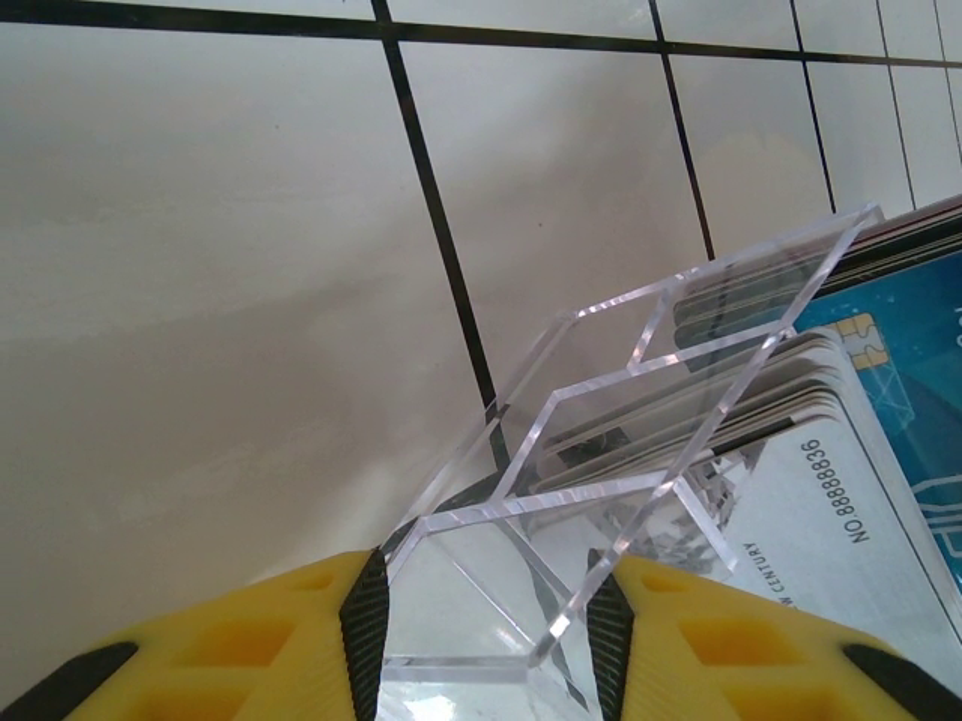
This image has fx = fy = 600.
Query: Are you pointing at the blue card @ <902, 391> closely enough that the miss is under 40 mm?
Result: No
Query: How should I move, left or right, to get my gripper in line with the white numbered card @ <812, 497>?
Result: right
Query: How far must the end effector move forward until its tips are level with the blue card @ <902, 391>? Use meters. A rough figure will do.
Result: 0.02
